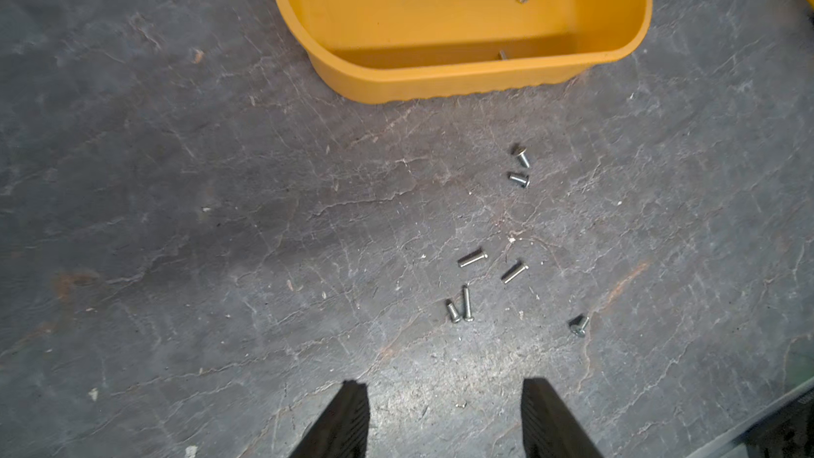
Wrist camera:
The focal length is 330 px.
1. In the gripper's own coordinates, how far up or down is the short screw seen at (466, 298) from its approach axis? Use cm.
7.0 cm down
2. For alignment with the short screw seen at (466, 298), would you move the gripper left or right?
Right
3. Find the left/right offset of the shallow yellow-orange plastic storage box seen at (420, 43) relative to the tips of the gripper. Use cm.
1.4 cm left
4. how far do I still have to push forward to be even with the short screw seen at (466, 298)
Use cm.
12.5 cm
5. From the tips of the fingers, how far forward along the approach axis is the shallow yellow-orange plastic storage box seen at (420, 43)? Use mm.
210 mm
